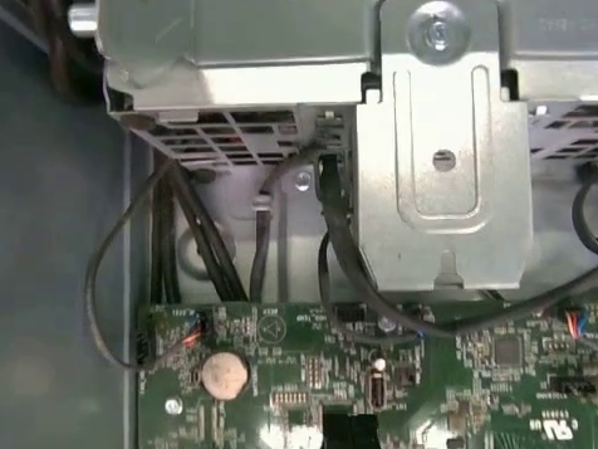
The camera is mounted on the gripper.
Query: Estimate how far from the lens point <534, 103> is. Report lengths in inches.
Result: about 5.6 in
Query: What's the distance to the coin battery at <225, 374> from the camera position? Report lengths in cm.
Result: about 21.2 cm
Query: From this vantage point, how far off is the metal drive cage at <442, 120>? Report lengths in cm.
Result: about 13.9 cm
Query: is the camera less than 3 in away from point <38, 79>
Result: nope
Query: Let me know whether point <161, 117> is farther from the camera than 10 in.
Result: nope
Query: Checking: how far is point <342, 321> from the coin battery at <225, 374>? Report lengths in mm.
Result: about 55 mm
